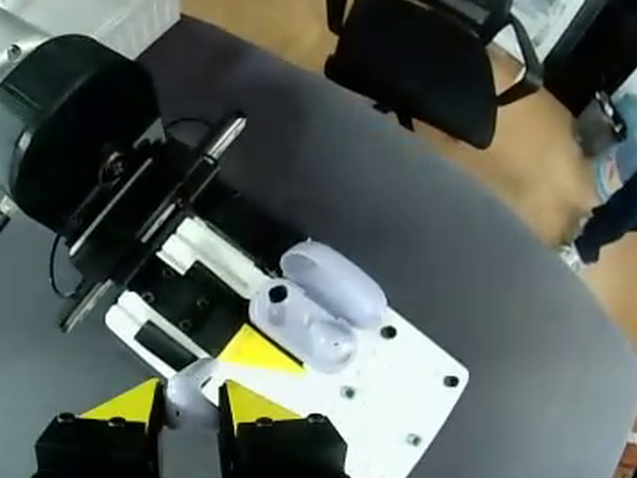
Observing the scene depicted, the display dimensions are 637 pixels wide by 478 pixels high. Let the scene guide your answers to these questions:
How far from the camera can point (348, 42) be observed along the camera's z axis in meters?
0.90

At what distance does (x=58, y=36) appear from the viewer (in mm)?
92

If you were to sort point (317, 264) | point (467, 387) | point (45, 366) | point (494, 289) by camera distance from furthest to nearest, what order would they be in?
1. point (494, 289)
2. point (467, 387)
3. point (45, 366)
4. point (317, 264)

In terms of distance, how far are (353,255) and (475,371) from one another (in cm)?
16.9

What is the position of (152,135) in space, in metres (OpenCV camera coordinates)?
(-0.070, -0.046, 0.149)

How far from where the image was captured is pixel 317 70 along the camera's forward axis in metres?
1.38

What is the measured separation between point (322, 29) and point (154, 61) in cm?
132.1

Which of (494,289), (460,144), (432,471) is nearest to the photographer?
(432,471)

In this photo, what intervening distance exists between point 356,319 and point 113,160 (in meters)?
0.11

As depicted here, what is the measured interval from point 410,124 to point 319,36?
0.60 m

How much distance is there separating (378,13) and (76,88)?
3.620 ft

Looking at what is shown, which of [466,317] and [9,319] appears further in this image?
[466,317]

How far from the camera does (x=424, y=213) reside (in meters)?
0.37

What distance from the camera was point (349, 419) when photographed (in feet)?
0.96

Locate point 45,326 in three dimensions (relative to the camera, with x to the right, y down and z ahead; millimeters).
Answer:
(-235, 79, 264)

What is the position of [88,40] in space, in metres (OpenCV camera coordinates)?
(-0.072, -0.070, 0.098)

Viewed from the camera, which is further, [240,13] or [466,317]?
[240,13]

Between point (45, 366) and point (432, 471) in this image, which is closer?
point (45, 366)

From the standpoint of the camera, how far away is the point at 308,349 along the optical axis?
146 mm

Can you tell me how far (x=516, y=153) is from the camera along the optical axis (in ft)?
4.75

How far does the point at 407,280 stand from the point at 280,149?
0.17 meters

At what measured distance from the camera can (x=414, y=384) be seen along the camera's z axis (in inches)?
12.34

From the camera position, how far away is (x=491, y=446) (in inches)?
12.46
